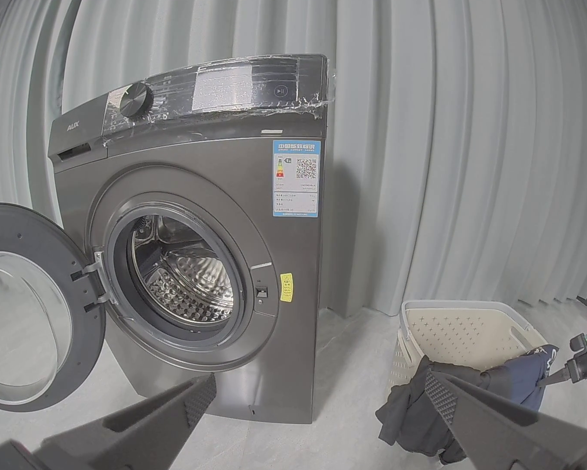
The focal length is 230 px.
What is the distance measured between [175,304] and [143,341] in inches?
5.22

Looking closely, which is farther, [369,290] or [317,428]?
[369,290]

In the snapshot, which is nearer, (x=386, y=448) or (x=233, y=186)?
(x=233, y=186)

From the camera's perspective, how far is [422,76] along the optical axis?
0.706m

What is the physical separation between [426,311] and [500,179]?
83.2 centimetres

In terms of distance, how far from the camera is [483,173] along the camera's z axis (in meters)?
0.796

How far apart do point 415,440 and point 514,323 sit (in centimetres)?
45.0

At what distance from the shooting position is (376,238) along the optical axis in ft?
3.283

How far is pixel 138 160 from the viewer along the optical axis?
1.127 ft

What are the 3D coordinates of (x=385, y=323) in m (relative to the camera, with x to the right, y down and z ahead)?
(0.450, 0.430, 0.988)

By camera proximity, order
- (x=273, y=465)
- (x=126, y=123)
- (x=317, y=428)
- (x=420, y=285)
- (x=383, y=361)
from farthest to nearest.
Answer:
1. (x=420, y=285)
2. (x=383, y=361)
3. (x=317, y=428)
4. (x=273, y=465)
5. (x=126, y=123)

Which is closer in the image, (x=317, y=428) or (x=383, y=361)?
(x=317, y=428)

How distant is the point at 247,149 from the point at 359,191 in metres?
0.623

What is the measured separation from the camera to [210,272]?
0.739m

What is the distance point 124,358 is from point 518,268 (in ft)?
6.049

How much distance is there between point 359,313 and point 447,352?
0.539 meters

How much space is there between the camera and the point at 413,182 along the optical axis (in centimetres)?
83.6

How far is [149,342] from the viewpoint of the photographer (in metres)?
0.483

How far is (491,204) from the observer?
81.4cm

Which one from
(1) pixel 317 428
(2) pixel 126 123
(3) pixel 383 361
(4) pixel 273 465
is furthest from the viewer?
(3) pixel 383 361

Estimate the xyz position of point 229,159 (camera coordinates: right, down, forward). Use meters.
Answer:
(-0.096, -0.113, 0.330)

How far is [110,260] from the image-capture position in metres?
0.420

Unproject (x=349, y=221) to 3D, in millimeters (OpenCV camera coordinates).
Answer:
(227, -58, 913)
